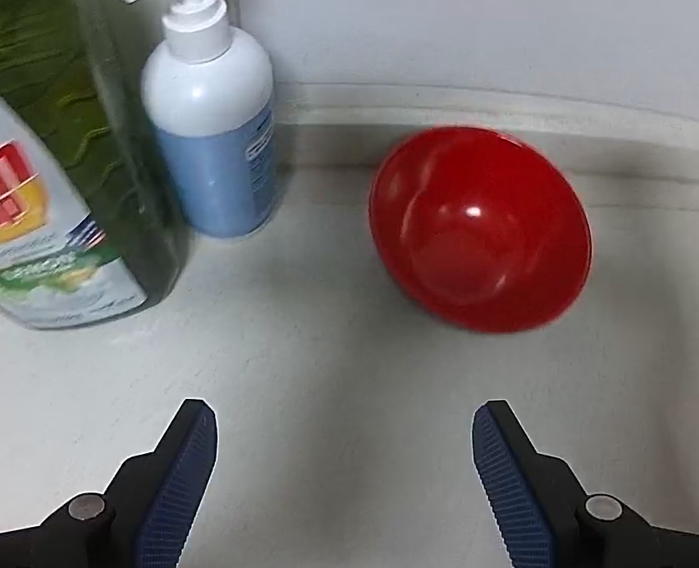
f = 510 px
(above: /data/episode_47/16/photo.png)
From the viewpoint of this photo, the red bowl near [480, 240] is twenty-nine centimetres away.
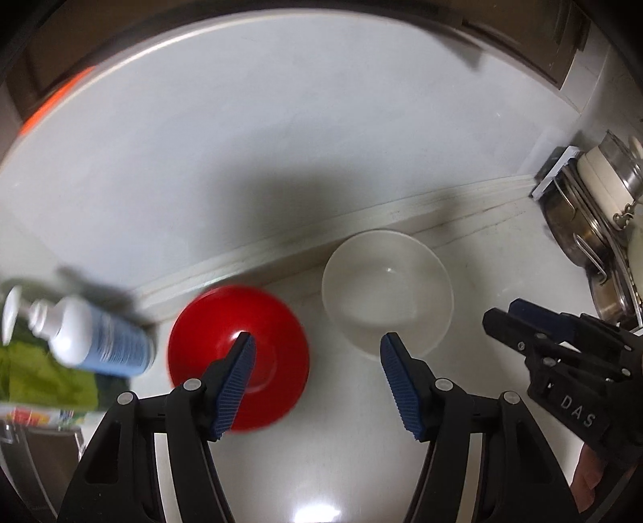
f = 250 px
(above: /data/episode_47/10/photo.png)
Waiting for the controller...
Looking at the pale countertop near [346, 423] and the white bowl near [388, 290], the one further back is the white bowl.
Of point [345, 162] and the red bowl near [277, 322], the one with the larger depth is the red bowl near [277, 322].
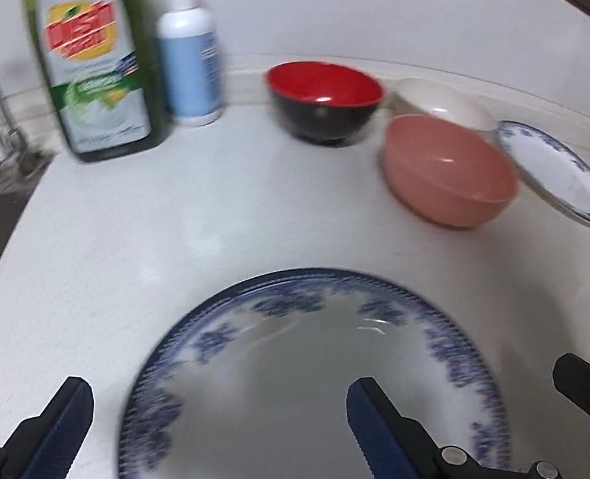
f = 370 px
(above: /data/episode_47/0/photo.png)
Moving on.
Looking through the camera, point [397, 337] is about twenty-one centimetres away.
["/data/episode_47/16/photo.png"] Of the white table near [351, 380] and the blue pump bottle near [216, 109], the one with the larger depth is the white table.
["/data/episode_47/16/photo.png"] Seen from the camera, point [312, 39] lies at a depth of twenty-four centimetres.
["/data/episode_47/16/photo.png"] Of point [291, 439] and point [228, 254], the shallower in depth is point [291, 439].
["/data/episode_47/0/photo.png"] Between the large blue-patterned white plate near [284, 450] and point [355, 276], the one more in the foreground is the large blue-patterned white plate near [284, 450].
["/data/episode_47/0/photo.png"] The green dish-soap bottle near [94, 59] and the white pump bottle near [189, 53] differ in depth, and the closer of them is the green dish-soap bottle.
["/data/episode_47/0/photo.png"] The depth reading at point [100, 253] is twenty-five centimetres.
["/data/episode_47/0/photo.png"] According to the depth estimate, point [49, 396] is seventeen centimetres from the camera.
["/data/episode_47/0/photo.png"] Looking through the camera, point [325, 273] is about twenty-three centimetres away.
